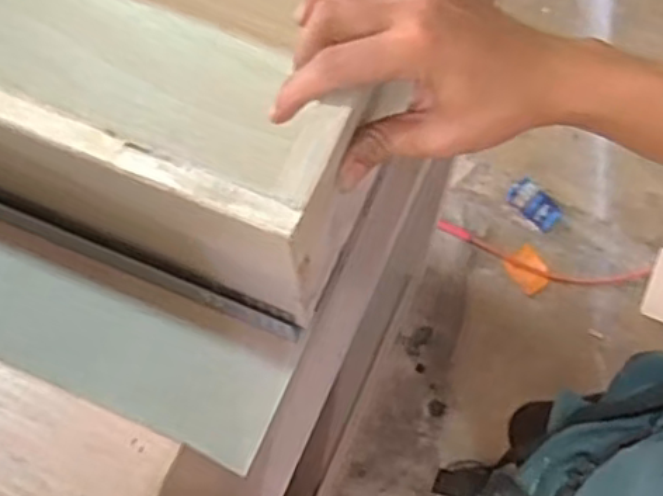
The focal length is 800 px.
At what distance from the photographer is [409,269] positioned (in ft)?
5.267

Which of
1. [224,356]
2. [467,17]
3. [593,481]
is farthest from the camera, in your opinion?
[224,356]

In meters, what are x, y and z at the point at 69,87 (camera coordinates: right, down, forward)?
(-0.188, -0.115, 0.582)

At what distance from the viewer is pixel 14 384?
1.102 feet

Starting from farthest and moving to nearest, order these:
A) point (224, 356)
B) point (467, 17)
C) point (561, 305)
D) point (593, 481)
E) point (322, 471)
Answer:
point (561, 305)
point (322, 471)
point (224, 356)
point (593, 481)
point (467, 17)

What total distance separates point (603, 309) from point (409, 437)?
1.579 feet

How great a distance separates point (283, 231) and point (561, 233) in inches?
54.59

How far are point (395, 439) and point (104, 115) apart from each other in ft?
3.580

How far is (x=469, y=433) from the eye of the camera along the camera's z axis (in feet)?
5.064

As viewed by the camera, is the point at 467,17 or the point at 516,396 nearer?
the point at 467,17

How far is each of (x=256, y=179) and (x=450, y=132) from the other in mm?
191

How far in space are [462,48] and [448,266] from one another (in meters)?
1.257

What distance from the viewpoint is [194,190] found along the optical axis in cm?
38.8

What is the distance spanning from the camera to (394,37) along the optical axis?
0.381m

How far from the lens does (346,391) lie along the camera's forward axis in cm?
153.7

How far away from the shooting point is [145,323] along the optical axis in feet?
1.867

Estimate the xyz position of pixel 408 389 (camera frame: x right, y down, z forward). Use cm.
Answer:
(15.1, 27.9, 155.9)

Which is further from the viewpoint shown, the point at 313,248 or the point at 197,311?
the point at 197,311

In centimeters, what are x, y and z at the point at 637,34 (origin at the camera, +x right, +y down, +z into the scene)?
(74.9, -52.3, 193.5)

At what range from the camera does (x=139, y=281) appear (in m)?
0.574

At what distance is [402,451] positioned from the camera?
1517 millimetres

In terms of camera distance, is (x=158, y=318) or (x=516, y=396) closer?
(x=158, y=318)

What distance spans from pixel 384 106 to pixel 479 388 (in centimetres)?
122.4
